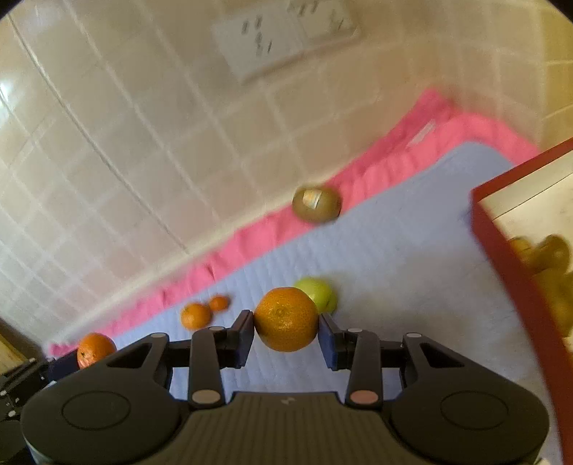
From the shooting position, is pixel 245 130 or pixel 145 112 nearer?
pixel 145 112

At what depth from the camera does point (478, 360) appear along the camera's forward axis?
0.178 meters

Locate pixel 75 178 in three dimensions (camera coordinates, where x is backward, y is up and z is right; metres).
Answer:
(-0.292, 0.084, -0.299)

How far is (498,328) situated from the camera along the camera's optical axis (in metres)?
0.185

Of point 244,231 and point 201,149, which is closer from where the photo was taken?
point 201,149

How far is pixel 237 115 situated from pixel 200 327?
10.92 inches

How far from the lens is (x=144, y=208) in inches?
14.19

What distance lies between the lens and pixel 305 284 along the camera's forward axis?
0.271 m

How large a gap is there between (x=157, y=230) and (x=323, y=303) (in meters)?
0.281

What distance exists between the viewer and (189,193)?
36.9cm

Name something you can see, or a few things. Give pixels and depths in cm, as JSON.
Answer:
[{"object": "red box", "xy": [503, 257], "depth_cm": 19.5}]

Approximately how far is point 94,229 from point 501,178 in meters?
0.550

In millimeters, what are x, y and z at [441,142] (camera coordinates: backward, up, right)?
(-346, 141, 233)

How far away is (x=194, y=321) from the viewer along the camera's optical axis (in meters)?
0.320

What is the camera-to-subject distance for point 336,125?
0.364 m

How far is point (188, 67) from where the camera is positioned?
26.3 cm

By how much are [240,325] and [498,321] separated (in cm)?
24.2

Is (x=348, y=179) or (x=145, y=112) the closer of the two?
(x=145, y=112)
